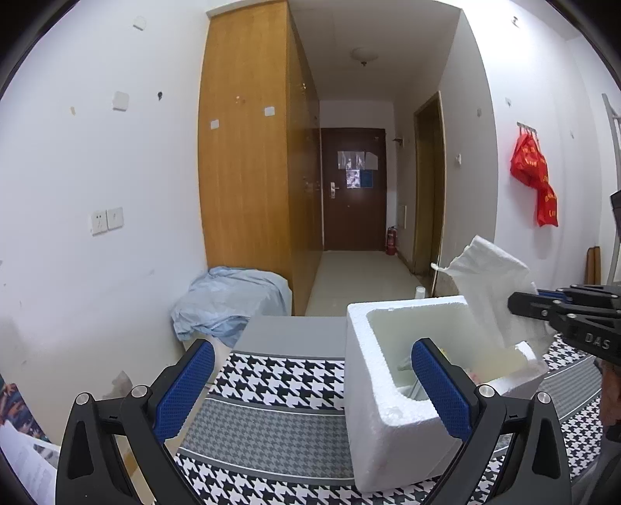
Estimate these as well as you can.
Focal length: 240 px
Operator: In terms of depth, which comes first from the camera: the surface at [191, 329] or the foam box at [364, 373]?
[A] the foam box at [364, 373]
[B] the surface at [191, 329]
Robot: [A] the foam box at [364, 373]
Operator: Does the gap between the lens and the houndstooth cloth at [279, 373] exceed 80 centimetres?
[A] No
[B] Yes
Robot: [A] No
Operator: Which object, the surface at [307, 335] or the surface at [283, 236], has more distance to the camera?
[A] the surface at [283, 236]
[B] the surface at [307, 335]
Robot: [A] the surface at [283, 236]
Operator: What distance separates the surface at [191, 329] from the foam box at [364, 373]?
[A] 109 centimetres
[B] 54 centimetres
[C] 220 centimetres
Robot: [A] 109 centimetres
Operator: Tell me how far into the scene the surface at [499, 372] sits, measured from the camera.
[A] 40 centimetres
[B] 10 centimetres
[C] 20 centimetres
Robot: [C] 20 centimetres
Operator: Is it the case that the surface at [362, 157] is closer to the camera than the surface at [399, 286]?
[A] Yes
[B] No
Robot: [B] No
